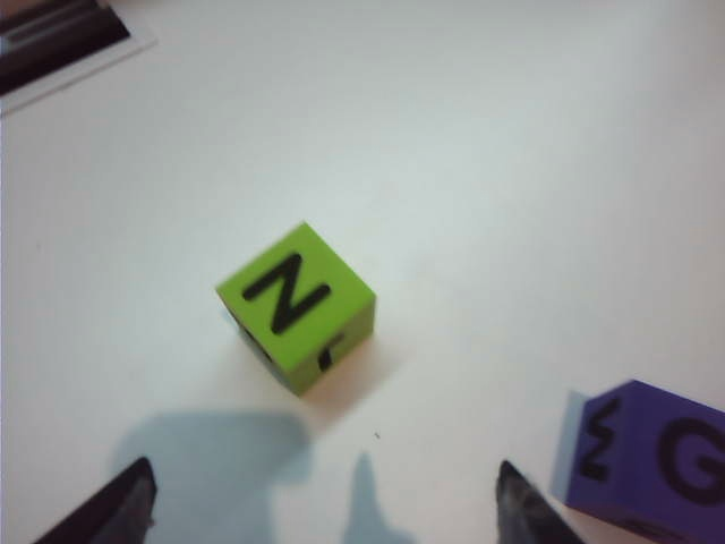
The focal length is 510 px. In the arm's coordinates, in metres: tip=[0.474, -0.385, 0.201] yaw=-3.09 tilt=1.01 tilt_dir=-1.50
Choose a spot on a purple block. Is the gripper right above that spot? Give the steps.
Purple block: at (648, 470)
Where the gripper would land: (357, 527)
Gap right in the picture ≈ 0.110 m
Gap up in the picture ≈ 0.019 m
Picture right, in the arm's axes = (cos(yaw), sin(yaw)) = (cos(-3.09), sin(-3.09)) = (-0.999, -0.052)
Picture up, in the arm's axes = (-sin(yaw), cos(yaw)) = (0.052, -0.999)
Move = gap right × picture right + gap up × picture up = 0.110 × (-0.999, -0.052) + 0.019 × (0.052, -0.999) = (-0.109, -0.025) m
Target = tip + move = (0.474, -0.385) + (-0.109, -0.025) = (0.365, -0.410) m
Distance to move = √((-0.109)² + (-0.025)²) = 0.112 m
Lined up (within 0.02 m)? 0.112 ≥ 0.02, so no
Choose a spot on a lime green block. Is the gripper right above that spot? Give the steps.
Lime green block: at (303, 305)
Where the gripper would land: (357, 527)
Gap right in the picture ≈ -0.024 m
Gap up in the picture ≈ 0.080 m
Picture right, in the arm's axes = (cos(yaw), sin(yaw)) = (cos(-3.09), sin(-3.09)) = (-0.999, -0.052)
Picture up, in the arm's axes = (-sin(yaw), cos(yaw)) = (0.052, -0.999)
Move = gap right × picture right + gap up × picture up = -0.024 × (-0.999, -0.052) + 0.080 × (0.052, -0.999) = (0.028, -0.079) m
Target = tip + move = (0.474, -0.385) + (0.028, -0.079) = (0.502, -0.464) m
Distance to move = √(0.028² + (-0.079)²) = 0.084 m
Lined up (within 0.02 m)? 0.084 ≥ 0.02, so no
